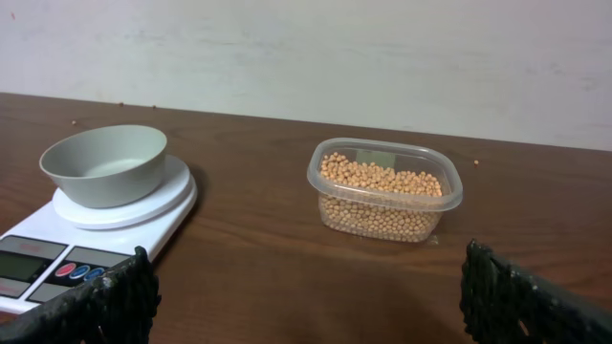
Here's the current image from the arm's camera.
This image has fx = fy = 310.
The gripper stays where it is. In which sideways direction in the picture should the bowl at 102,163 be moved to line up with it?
Right.
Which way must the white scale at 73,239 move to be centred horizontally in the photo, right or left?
Right.
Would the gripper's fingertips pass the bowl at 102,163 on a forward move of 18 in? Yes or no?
Yes.
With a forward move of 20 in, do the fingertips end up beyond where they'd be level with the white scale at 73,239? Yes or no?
Yes.
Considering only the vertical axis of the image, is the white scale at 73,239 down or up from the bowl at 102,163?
Down.
